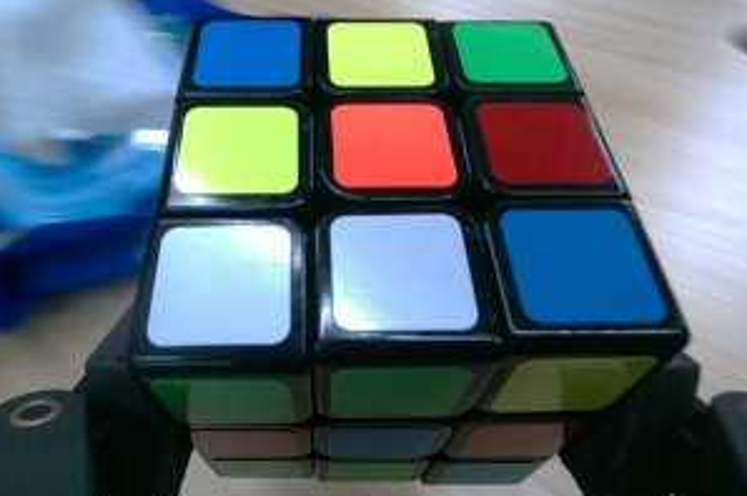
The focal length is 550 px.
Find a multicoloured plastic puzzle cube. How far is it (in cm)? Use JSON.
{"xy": [407, 306], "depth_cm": 6.0}
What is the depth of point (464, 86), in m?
0.08
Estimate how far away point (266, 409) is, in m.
0.07
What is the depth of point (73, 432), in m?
0.06
